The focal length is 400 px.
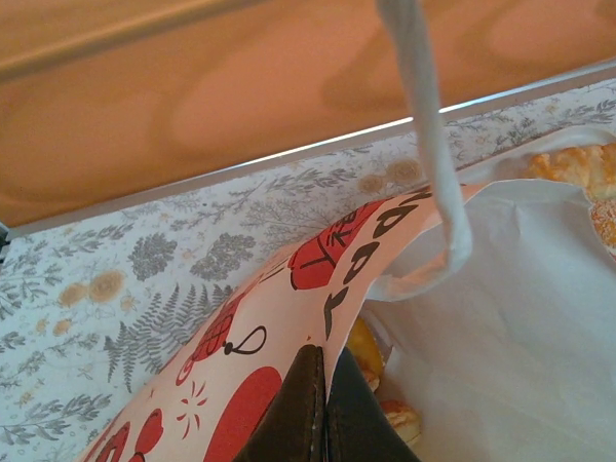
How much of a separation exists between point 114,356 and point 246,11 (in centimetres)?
36.5

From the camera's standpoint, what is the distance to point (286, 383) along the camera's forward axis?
7.3 cm

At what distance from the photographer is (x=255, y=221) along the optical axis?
0.46 metres

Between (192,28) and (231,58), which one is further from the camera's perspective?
(231,58)

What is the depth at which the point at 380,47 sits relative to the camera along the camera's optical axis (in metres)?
0.45

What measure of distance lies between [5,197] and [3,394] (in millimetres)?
262

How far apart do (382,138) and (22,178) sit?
0.46 metres

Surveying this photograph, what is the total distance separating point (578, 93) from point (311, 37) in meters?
0.32

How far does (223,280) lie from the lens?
41.8 centimetres

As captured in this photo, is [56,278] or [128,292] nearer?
[128,292]

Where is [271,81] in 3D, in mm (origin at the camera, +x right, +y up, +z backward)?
(-42, 172, -459)

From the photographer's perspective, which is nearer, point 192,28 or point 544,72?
point 192,28

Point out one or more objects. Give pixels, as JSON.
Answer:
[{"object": "cord handle", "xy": [429, 136]}]

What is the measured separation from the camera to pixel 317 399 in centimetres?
6.7

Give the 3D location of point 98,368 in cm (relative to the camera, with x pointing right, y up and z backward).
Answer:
(-20.4, -13.3, -39.1)

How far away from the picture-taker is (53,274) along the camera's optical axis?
0.47 meters

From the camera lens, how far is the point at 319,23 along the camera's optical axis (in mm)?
415

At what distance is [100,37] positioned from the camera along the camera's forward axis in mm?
392
